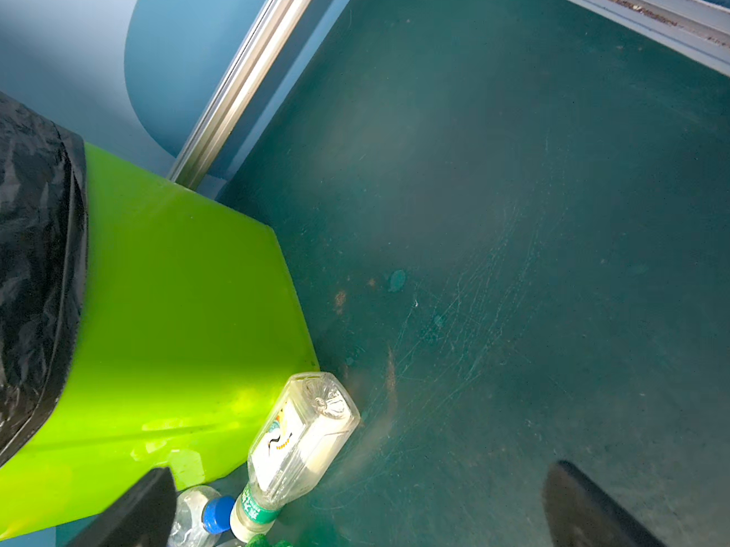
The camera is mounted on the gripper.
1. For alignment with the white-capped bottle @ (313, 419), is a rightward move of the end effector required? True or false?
false
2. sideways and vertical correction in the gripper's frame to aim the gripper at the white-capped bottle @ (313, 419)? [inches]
left by 0.9 in; down by 5.6 in
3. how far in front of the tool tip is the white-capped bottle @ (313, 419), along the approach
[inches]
6.0 in
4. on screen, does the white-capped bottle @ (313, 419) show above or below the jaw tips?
above
